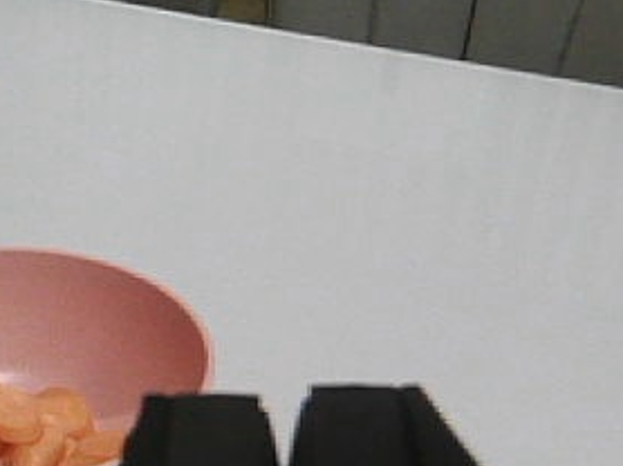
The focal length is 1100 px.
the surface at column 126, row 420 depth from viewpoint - 39.9 cm
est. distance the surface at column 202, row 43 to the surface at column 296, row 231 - 31.3 cm
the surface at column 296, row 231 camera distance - 58.6 cm
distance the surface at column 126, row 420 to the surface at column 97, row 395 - 1.6 cm
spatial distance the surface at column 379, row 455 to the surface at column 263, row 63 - 74.9 cm
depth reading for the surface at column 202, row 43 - 85.1 cm
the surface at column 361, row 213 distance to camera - 61.7 cm
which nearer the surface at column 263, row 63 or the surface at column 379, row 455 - the surface at column 379, row 455
